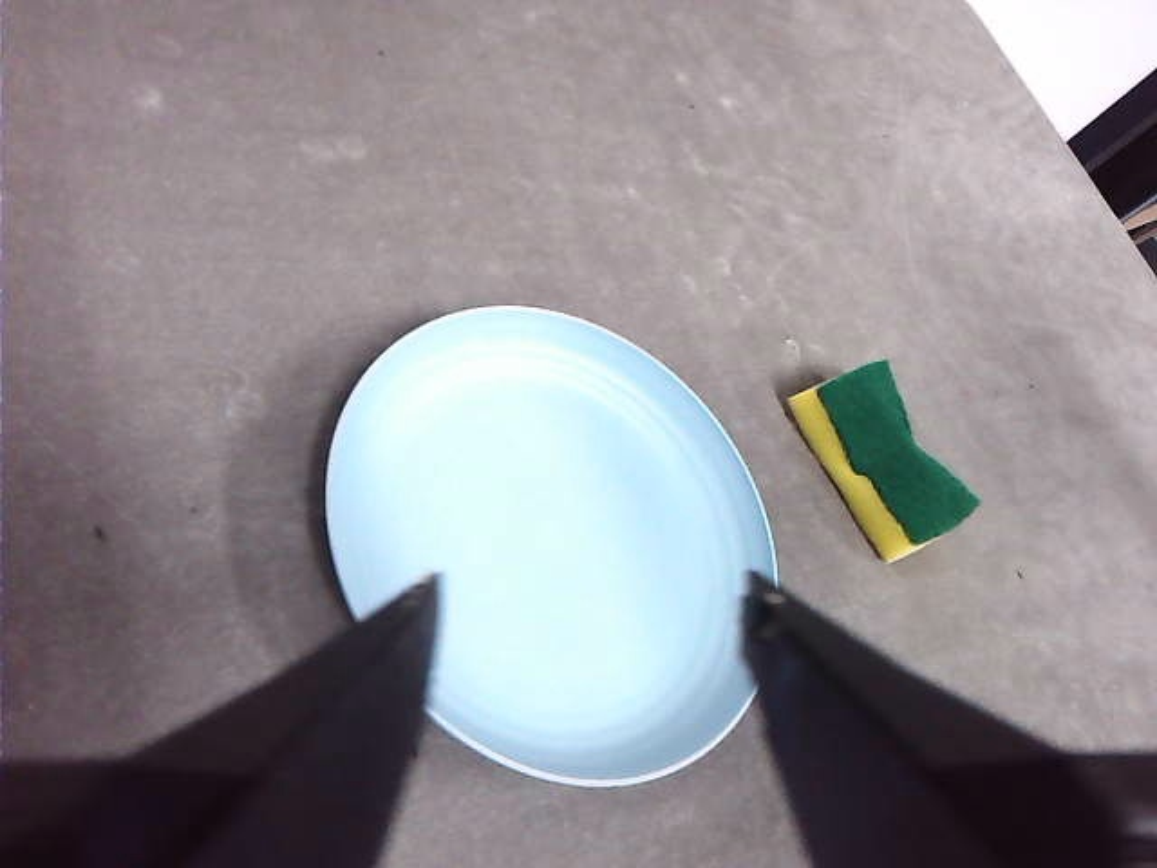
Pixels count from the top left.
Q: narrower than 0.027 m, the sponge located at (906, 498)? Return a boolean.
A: false
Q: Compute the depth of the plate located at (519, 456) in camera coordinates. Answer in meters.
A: 0.354
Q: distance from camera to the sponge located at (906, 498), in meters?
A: 0.437
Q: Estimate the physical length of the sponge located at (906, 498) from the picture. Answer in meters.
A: 0.099
